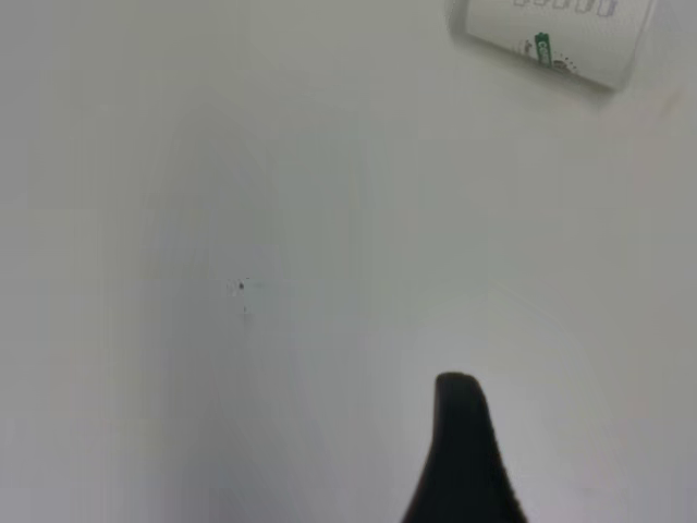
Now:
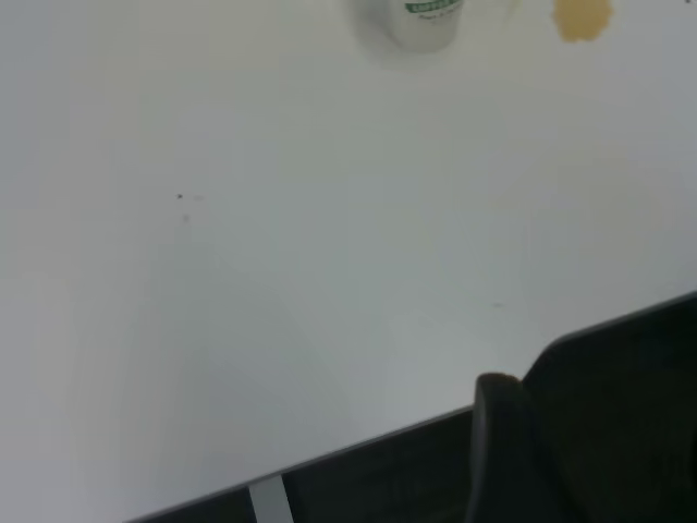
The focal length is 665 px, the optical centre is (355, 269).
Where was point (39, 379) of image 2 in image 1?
[61, 486]
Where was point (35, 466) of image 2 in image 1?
out of view
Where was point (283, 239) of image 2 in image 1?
[352, 359]
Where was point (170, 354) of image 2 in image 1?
[208, 482]
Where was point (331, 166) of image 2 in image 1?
[418, 275]
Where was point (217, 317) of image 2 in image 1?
[265, 445]
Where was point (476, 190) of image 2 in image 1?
[584, 337]
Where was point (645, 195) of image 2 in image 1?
out of view
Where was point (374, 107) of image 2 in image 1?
[478, 207]
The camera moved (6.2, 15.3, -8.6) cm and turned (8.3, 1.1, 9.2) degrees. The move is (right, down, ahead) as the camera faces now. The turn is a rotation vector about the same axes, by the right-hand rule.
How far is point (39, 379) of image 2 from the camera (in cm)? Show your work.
In image 1: (61, 486)
Lens distortion: small
With the camera's turn undone = (61, 486) rotated by (-8.3, -1.1, -9.2) degrees = (75, 651)
Disparity in y = 651 − 379 = 272 px
Pixels from centre = 651 − 269 = 382 px
Depth = (focal length × move down − pixels from centre × move ahead) / disparity = (665 × 15.3 − 382 × (-8.6)) / 272 = (10174.5 − (-3285.2)) / 272 = 13459.7 / 272 = 49.5 cm
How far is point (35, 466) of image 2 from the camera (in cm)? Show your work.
In image 1: out of view, so can't triangulate
Depth ≈ 47.5 cm
